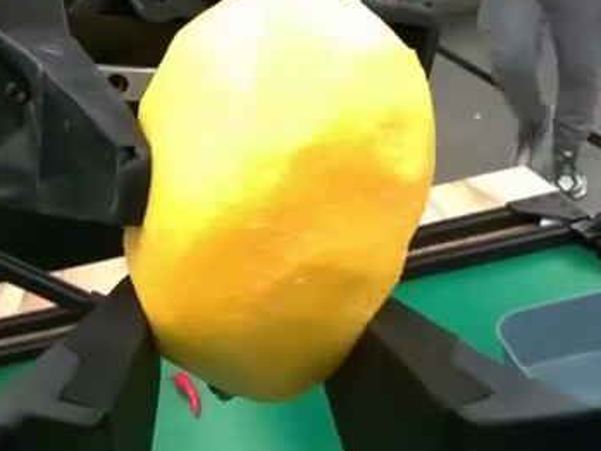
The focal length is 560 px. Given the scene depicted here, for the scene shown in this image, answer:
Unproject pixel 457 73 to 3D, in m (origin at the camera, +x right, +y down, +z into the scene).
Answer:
(0.930, -0.929, 3.585)

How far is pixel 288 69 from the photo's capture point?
72 mm

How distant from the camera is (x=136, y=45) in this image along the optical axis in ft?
0.497

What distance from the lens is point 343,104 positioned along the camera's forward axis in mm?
72

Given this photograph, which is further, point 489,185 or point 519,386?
point 489,185

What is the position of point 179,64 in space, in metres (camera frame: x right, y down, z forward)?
(-0.018, -0.024, 0.080)

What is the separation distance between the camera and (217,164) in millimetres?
72

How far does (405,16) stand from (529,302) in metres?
0.468

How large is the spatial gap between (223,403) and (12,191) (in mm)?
445

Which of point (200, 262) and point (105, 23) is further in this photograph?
point (105, 23)

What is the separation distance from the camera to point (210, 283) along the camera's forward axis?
7.6 cm

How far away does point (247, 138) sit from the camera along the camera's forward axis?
0.233ft

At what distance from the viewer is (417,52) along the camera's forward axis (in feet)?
0.623

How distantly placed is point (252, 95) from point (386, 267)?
0.030 meters

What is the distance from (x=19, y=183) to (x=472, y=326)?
0.516 meters

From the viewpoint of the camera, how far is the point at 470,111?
3046 millimetres

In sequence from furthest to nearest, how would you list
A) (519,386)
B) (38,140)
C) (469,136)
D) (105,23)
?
(469,136) → (105,23) → (38,140) → (519,386)

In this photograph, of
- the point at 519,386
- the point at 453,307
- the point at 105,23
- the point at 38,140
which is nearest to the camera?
the point at 519,386

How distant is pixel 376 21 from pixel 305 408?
46.7 centimetres

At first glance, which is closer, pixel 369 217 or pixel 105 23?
pixel 369 217

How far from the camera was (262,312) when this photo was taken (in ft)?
0.255

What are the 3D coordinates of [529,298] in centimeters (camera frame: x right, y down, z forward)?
(21.7, 7.0, 59.1)

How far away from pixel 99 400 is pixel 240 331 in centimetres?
2.5
